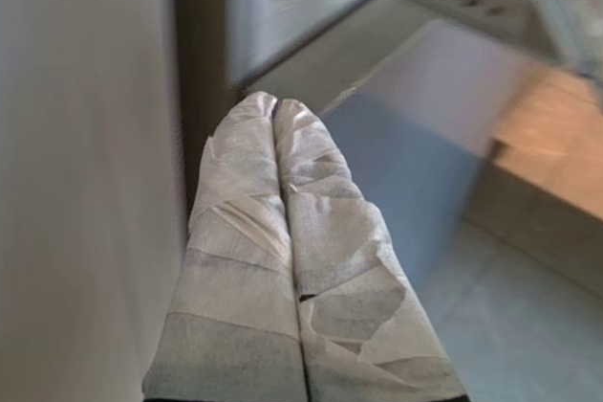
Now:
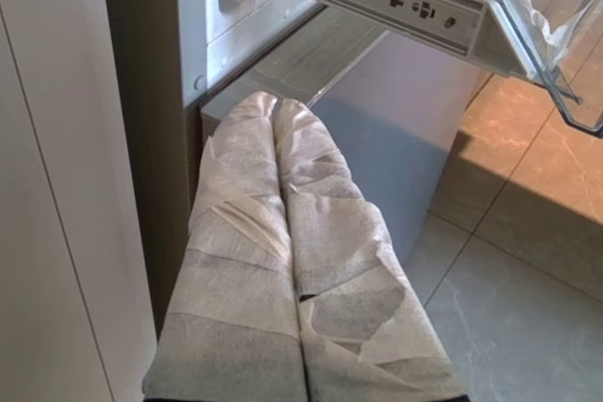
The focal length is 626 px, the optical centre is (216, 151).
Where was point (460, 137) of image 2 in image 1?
[495, 144]
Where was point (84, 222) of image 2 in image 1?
[130, 194]
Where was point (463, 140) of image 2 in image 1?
[497, 147]
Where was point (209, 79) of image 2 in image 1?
[255, 62]
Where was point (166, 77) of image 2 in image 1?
[217, 58]
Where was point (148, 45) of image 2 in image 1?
[200, 26]
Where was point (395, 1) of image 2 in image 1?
out of view
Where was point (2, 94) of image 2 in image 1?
[66, 62]
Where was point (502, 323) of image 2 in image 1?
[530, 331]
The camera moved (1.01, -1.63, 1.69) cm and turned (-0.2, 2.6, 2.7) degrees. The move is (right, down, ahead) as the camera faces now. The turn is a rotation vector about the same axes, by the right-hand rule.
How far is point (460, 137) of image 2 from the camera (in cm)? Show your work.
In image 1: (495, 144)
Lens distortion: small
Corrected for the turn = (495, 144) rotated by (0.2, -2.6, -2.7) degrees = (461, 130)
Parallax in y = 130 - 137 = -7 px, too small to triangulate
Depth ≈ 154.9 cm
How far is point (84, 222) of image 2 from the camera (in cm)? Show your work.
In image 1: (130, 194)
Lens distortion: small
Corrected for the turn = (130, 194) rotated by (0.2, -2.6, -2.7) degrees = (103, 197)
Parallax in y = 197 - 222 = -25 px
Pixels from centre = 197 - 151 = 46 px
Depth = (focal length × move down - pixels from centre × move ahead) / parallax = (626 × (-1.63) - 46 × 1.69) / (-25) = (-1020.38 - 77.74) / (-25) = -1098.12 / (-25) = 43.9 cm
